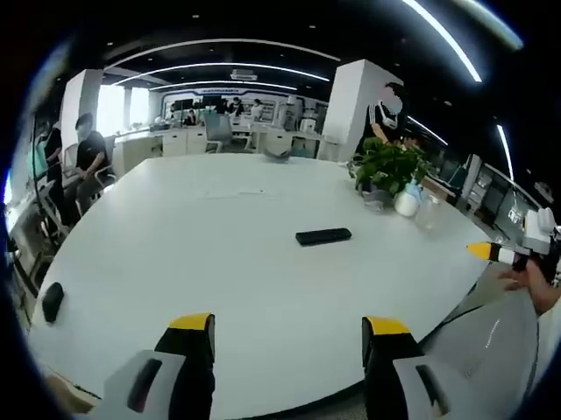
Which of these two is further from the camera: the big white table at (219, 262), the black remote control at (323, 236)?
Probably the black remote control.

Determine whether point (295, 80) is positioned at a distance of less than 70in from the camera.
No.

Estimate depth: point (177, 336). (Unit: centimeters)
That's 7.0cm.

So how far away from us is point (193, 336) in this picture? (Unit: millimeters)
Around 74mm.

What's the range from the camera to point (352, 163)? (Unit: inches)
31.0in.

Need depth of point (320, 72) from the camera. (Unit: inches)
Somewhere near 137.7in.

